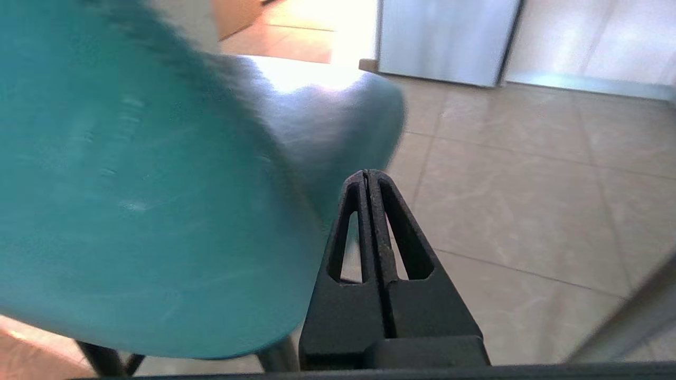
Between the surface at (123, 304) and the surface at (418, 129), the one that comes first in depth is the surface at (123, 304).
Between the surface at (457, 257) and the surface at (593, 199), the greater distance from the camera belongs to the surface at (593, 199).
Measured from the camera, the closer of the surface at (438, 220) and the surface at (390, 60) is the surface at (438, 220).
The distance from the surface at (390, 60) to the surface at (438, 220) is 112 centimeters.
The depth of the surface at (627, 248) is 100 centimeters.
